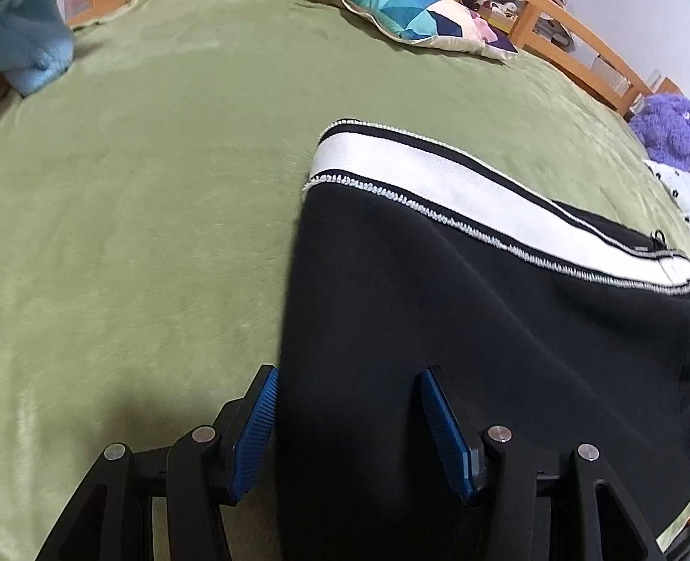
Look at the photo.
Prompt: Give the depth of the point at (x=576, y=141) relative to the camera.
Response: Roughly 39.3 centimeters.

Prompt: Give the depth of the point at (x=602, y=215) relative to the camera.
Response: Roughly 27.7 centimeters.

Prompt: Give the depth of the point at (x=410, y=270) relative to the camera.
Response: Roughly 14.0 centimeters.

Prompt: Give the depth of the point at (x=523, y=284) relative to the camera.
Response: Roughly 15.8 centimeters.

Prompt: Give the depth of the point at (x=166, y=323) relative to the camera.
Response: Roughly 12.3 centimeters.

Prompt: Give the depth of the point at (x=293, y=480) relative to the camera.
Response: Roughly 9.9 centimeters.

